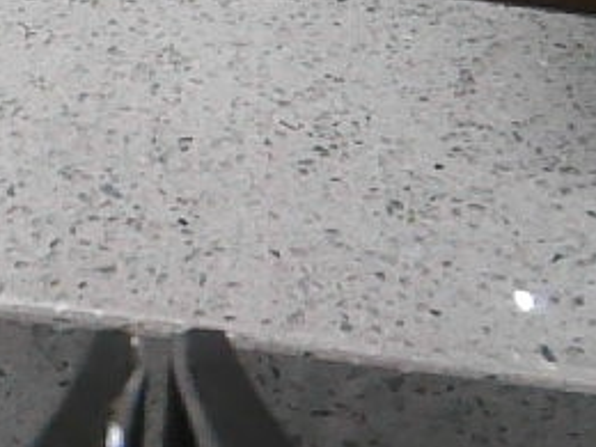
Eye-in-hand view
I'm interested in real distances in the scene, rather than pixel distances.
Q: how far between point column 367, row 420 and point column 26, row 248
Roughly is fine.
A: ~7 centimeters
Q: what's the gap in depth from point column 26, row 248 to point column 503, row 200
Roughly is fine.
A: ~3 centimeters
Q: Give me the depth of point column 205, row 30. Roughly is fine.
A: ~26 centimeters
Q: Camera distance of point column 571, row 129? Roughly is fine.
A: ~25 centimeters
